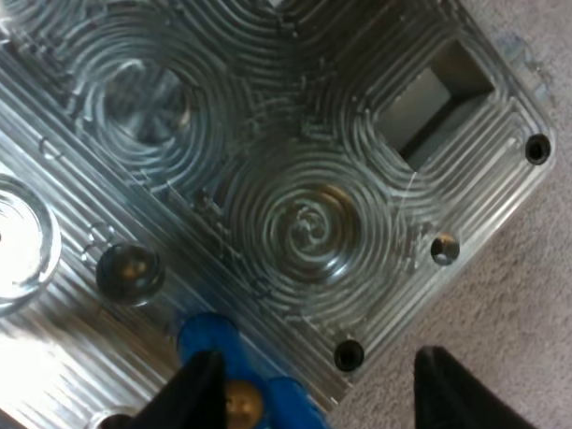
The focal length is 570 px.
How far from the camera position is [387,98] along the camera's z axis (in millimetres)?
179

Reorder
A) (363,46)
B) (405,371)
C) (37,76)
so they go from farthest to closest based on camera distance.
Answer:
(405,371) > (363,46) > (37,76)

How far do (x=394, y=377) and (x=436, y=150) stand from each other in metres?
0.115

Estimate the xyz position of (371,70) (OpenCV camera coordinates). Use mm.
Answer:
(26, -44, 176)

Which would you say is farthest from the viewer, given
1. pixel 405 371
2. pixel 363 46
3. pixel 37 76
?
pixel 405 371

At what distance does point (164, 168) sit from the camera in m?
0.161

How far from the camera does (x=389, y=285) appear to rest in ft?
0.603

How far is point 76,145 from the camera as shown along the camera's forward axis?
0.155m

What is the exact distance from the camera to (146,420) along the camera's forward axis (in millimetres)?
76

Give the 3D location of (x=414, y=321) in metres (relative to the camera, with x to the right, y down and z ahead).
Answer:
(0.042, 0.036, 0.188)

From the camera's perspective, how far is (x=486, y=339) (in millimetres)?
263

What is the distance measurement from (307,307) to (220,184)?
47mm

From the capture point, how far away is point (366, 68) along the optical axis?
175 mm

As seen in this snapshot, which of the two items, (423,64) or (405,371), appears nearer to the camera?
(423,64)

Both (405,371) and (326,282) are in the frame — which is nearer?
(326,282)

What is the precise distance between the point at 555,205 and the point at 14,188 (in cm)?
22.8

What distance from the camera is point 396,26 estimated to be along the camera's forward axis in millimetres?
177

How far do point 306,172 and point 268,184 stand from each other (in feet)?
0.040

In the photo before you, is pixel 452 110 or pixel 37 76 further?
pixel 452 110

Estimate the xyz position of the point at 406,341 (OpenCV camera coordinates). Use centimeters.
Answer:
(5.4, 5.7, 25.4)

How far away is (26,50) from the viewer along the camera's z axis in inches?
5.90

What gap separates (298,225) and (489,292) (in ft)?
0.423

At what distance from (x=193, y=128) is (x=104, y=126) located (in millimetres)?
24
